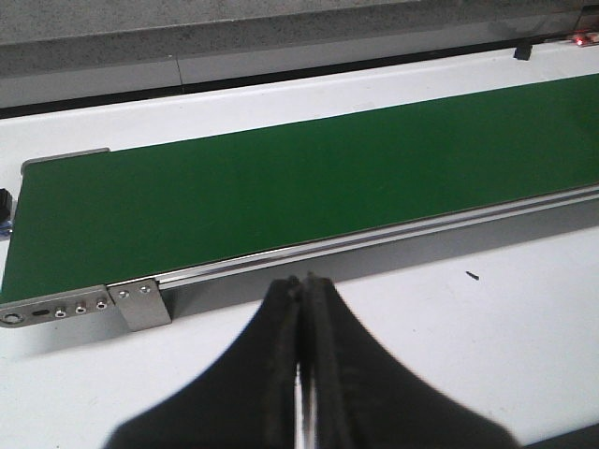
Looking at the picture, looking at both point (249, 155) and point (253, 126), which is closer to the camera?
point (249, 155)

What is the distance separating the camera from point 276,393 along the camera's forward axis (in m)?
0.069

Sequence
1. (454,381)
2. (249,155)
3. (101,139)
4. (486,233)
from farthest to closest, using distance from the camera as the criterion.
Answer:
1. (101,139)
2. (486,233)
3. (249,155)
4. (454,381)

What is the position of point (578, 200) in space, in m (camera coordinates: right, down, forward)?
(0.252, -0.003, 0.419)

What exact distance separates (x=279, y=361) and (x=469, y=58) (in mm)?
681

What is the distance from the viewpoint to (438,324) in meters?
0.394

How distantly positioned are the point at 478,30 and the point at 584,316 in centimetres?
43.0

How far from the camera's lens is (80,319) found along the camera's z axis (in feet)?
1.301

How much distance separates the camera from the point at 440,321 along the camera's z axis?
39.6 cm

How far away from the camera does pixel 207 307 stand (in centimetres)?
40.5

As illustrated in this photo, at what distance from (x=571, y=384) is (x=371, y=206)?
207 millimetres

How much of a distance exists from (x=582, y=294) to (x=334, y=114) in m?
0.332

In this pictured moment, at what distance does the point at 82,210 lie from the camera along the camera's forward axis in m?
0.388

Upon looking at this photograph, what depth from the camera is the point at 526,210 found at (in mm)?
407

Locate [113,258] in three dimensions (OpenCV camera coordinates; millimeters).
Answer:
(-143, 42, 355)

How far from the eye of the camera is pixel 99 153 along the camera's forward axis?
43.2 centimetres

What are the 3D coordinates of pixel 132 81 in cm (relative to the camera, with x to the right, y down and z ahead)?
(-21.3, -15.5, 58.7)

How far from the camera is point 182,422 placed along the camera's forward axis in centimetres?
6.1

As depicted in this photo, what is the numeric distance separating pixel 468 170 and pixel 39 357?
1.301 ft

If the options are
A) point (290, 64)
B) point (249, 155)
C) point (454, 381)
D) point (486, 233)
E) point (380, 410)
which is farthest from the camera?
point (290, 64)

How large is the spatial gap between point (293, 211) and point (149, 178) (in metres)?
0.136

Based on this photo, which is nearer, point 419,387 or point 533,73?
point 419,387
